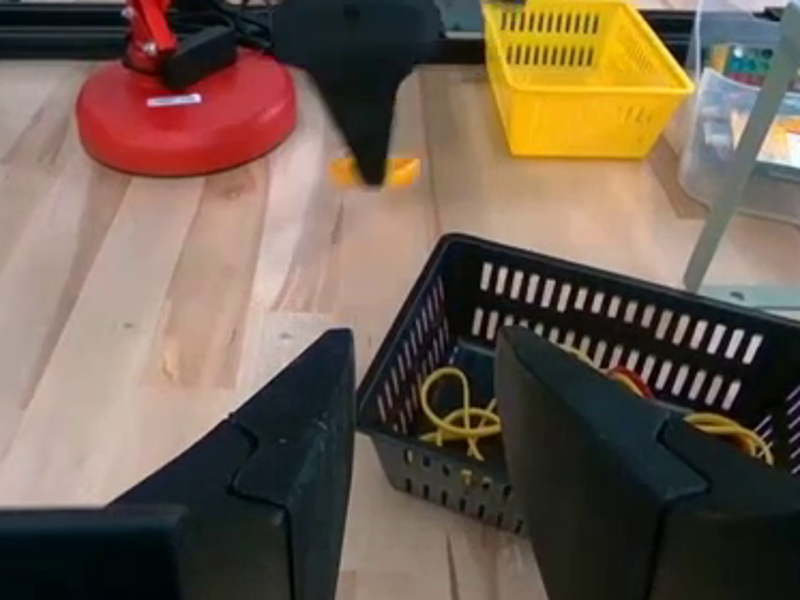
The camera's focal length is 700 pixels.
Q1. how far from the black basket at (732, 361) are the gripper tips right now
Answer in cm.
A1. roughly 21.7 cm

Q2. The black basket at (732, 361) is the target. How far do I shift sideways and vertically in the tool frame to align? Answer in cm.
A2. 13.3 cm to the right; 8.5 cm down

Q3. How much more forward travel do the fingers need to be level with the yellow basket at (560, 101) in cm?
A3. roughly 32.7 cm

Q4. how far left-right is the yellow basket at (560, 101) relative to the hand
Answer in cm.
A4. 10.0 cm to the right

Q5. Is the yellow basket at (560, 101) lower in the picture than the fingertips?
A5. no

